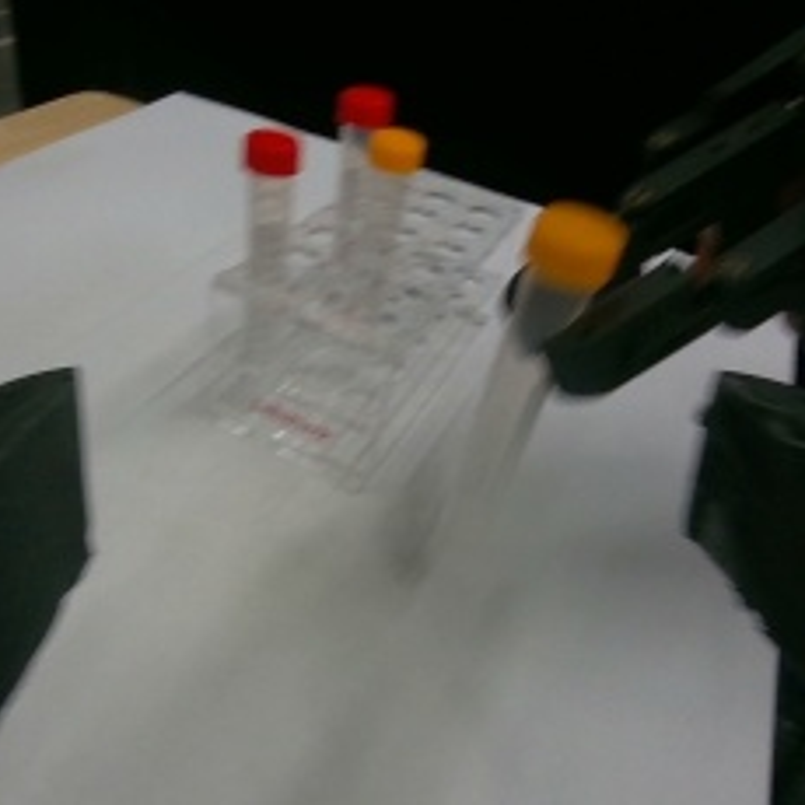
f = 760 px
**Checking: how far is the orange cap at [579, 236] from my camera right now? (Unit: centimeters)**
Estimated at 17.1 cm.

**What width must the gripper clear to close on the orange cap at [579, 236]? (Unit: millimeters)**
Close to 20 mm.

